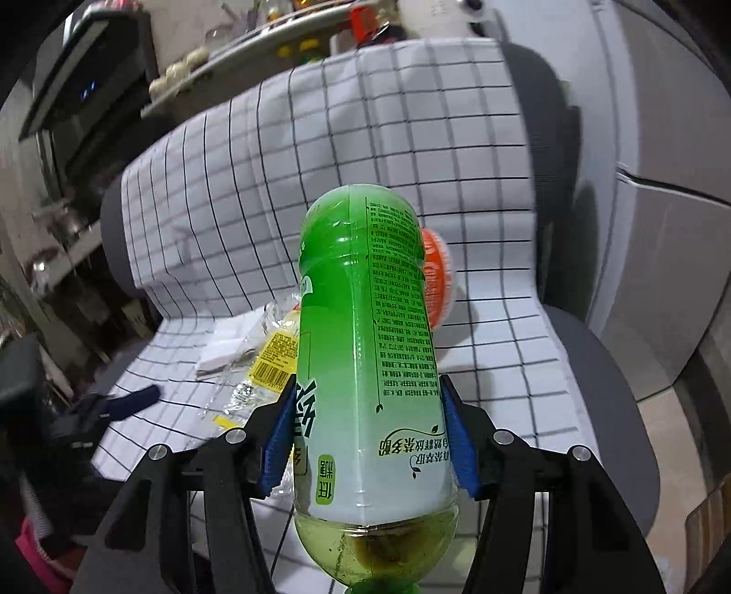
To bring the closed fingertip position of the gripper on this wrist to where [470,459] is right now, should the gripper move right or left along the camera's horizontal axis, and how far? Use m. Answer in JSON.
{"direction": "right", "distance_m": 0.028}

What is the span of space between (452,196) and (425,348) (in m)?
0.257

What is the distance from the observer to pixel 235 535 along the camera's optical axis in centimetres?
4.0

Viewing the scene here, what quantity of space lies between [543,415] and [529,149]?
281mm

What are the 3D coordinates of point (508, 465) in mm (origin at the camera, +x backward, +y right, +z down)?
(-60, 37, 41)

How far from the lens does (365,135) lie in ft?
0.938

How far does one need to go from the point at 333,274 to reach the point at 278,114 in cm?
31.6

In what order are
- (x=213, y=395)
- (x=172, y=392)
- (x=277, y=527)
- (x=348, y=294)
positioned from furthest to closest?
(x=172, y=392) → (x=213, y=395) → (x=277, y=527) → (x=348, y=294)

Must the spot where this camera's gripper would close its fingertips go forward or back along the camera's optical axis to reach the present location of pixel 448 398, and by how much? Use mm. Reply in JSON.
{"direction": "back", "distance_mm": 34}

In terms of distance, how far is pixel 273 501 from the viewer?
0.599 ft

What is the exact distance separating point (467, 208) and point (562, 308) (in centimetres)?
36.6

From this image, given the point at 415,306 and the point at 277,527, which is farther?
the point at 277,527

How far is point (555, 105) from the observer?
0.211 m

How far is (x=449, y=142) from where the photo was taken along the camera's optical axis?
0.888 ft

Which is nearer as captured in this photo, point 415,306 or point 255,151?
point 415,306

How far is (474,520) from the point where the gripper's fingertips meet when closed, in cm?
13.1

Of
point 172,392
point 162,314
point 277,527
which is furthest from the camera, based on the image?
point 162,314

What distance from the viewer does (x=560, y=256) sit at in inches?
17.91

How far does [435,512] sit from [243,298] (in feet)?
1.400

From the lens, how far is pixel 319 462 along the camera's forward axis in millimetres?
79

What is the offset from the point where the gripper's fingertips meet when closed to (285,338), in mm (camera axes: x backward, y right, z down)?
(-175, -93, -7)

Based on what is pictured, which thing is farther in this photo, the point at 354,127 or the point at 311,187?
the point at 311,187

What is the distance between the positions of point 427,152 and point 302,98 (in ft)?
0.581

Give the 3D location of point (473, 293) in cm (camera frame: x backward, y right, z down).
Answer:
(-34.9, 13.6, -2.4)

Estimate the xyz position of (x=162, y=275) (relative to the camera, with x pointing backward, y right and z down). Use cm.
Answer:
(-40.5, -37.0, -6.5)

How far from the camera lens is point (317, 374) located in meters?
0.093

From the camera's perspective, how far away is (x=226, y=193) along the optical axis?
1.081 feet
